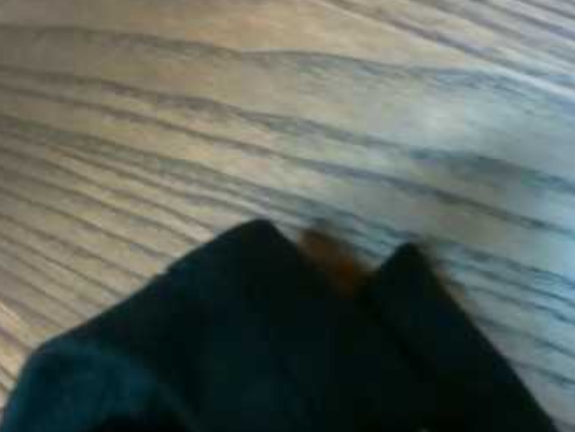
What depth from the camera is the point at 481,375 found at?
0.127 metres

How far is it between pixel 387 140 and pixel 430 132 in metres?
0.011

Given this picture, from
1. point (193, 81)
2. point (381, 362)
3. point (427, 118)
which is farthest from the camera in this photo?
point (193, 81)

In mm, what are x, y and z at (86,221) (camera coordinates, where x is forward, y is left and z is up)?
(168, 60, -2)

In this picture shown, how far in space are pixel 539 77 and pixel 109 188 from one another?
0.385 feet

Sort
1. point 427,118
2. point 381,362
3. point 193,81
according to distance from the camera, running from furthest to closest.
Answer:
point 193,81 > point 427,118 > point 381,362

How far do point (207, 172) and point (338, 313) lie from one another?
0.058m

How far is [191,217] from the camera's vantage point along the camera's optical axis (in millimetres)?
157

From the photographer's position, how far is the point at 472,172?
13.6 centimetres

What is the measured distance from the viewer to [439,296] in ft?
0.437

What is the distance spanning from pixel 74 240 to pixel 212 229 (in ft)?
0.151

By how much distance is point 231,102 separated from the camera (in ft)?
0.514

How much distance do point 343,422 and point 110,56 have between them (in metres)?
0.126

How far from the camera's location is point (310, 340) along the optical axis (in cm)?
11.2

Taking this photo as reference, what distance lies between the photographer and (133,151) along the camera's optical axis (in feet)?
0.542

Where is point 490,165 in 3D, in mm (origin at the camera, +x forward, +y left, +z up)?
(135, -47, 12)

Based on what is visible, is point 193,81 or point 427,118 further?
point 193,81

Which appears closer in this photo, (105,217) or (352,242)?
(352,242)

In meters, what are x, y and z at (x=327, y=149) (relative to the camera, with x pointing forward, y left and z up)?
(0.147, -0.010, 0.017)

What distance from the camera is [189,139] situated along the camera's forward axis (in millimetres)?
160

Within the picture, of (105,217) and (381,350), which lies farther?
(105,217)

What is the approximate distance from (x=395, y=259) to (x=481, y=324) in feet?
0.080

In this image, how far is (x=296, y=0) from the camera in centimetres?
15.4
